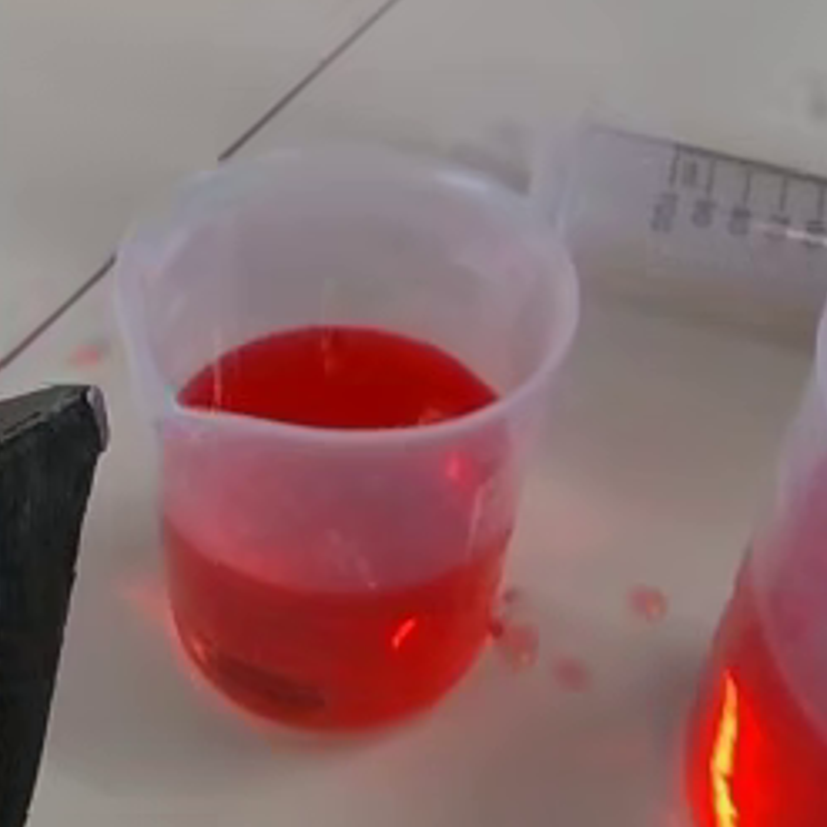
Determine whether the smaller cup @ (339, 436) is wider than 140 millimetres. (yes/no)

no

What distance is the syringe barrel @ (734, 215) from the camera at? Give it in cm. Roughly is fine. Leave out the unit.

34

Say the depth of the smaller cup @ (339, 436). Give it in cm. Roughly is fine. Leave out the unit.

20

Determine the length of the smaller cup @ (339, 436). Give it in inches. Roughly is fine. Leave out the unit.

4

